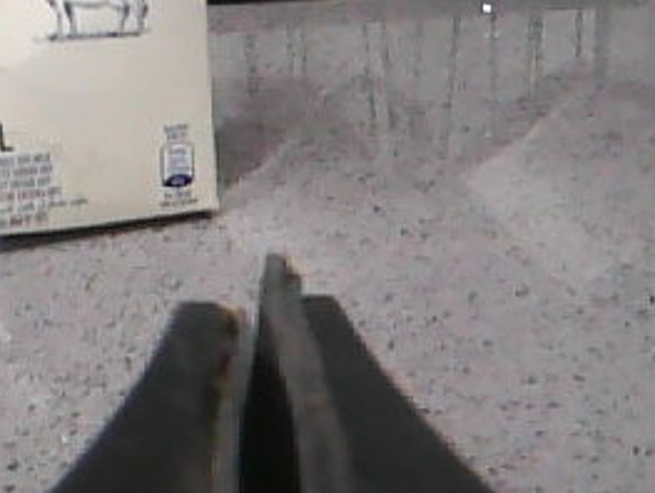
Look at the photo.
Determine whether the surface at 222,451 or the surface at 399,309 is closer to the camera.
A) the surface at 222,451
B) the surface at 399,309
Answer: A
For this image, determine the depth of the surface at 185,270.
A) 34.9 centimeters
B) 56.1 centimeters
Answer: A
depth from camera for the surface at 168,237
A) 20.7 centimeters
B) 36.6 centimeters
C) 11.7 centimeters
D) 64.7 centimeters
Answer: B
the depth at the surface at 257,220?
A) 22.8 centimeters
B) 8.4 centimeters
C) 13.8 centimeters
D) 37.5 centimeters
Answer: D
